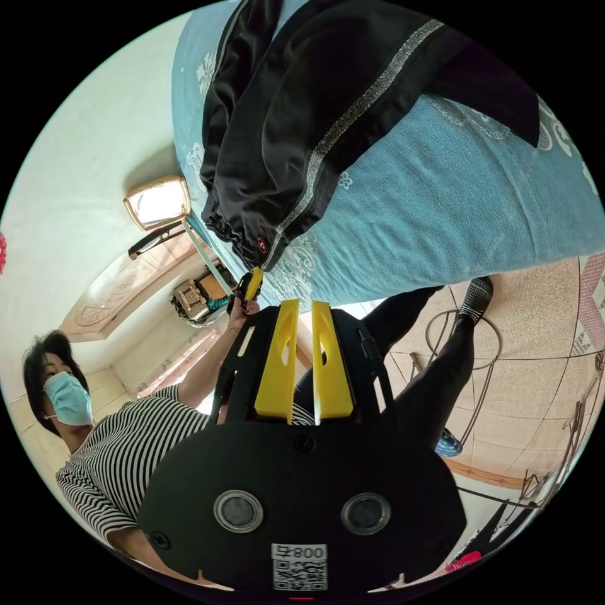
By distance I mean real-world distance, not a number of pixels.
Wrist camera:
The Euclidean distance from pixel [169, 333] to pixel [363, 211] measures 396.5 cm.
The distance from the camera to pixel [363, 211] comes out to 22.4 cm.
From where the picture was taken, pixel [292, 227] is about 35.4 cm away.
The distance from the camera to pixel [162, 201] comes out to 78.5 cm.
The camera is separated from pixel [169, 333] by 293.8 cm.
